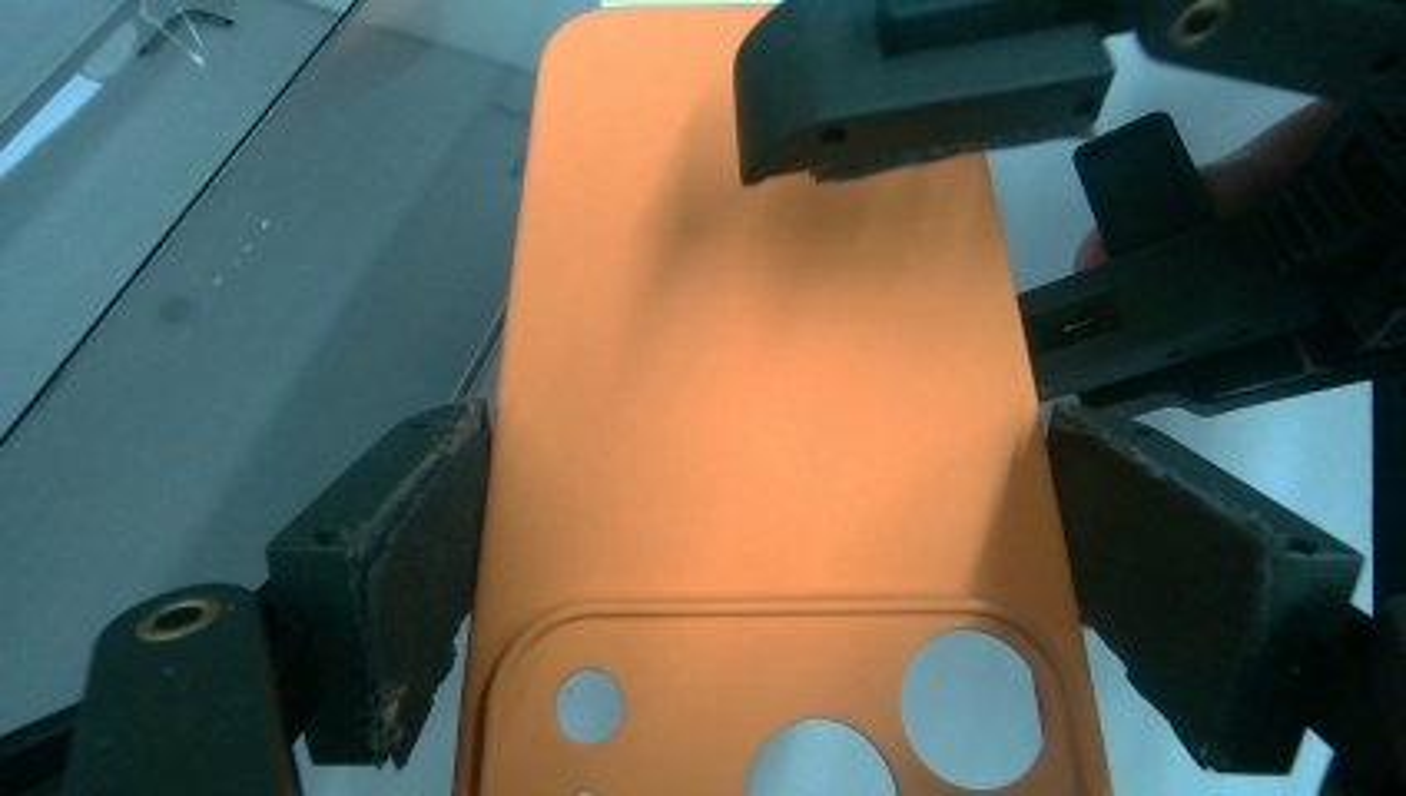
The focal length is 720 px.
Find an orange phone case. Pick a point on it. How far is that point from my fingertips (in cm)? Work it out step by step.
Where the fingertips would meet: at (764, 446), depth ~ 11.4 cm
Orange phone case: at (774, 512), depth ~ 8.3 cm
Ahead = object depth - fingertip depth = 8.3 - 11.4 = -3.1 cm
Right of the fingertips ~ -0.1 cm
Down from the fingertips ~ 0.6 cm
Straight-line distance = sqrt(ahead**2 + right**2 + down**2) = sqrt((-3.1)**2 + (-0.1)**2 + 0.6**2) = 3.2 cm
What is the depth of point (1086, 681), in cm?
7.7
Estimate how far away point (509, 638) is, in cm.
7.7
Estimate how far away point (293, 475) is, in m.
0.172
